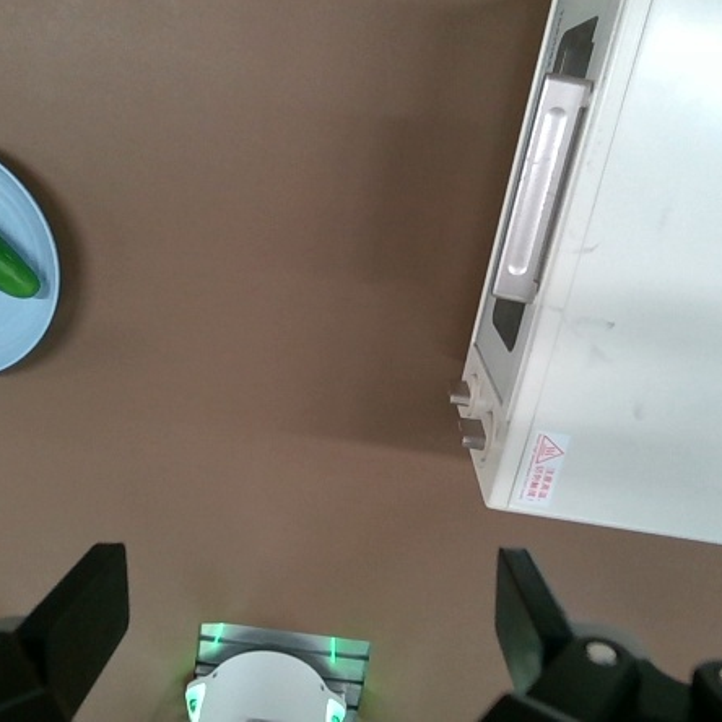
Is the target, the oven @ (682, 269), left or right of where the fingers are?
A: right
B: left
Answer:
A: right
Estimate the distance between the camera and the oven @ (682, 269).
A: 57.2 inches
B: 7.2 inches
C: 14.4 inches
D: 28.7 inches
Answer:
C: 14.4 inches
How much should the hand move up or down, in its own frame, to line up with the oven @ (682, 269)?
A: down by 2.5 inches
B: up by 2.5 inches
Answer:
B: up by 2.5 inches
